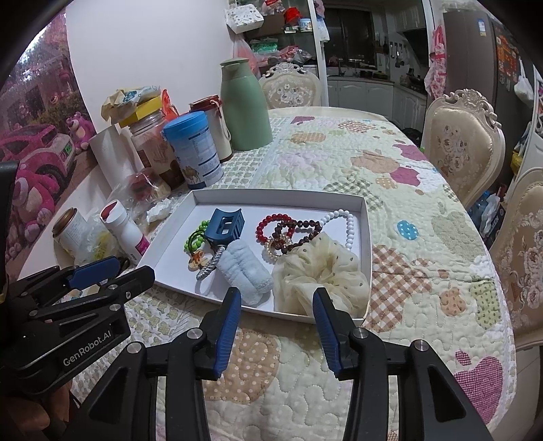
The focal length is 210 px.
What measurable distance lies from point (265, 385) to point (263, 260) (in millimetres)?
170

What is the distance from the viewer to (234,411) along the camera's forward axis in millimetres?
171

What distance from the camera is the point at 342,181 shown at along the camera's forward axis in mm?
406

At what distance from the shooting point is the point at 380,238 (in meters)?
0.29

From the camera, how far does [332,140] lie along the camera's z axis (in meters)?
0.55

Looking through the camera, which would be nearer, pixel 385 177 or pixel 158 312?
pixel 158 312

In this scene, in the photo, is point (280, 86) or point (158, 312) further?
point (280, 86)

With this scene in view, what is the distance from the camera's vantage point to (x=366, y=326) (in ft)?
0.70

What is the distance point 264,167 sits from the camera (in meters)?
0.49

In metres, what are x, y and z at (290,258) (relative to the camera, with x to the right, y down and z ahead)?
(0.022, 0.022, 0.256)

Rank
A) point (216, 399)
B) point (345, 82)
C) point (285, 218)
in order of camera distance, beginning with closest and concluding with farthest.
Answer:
point (216, 399), point (285, 218), point (345, 82)

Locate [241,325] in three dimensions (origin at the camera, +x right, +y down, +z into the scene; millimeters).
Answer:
(-40, 105, 243)

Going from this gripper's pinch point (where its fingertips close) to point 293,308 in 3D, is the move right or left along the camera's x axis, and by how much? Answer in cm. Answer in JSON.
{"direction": "right", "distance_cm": 2.0}

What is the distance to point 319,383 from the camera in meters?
0.18

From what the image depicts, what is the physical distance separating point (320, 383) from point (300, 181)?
365 millimetres

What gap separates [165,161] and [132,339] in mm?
416

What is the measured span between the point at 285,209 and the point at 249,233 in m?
0.08

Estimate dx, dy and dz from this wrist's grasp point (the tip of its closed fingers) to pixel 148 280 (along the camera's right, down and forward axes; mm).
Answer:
(-100, -5, 14)

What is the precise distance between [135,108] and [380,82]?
11.386 feet

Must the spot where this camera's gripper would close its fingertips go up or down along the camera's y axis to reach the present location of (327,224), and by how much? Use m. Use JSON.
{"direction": "up", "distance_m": 0.063}

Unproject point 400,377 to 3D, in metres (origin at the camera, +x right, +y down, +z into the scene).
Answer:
(0.053, 0.057, 0.062)

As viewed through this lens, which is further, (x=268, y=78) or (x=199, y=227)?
(x=268, y=78)

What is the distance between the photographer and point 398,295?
231 millimetres

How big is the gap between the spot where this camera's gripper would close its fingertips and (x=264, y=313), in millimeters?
115

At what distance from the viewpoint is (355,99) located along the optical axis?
2.53m

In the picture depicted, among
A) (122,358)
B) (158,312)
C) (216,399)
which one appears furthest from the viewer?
(158,312)

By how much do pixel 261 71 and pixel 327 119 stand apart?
101.2cm
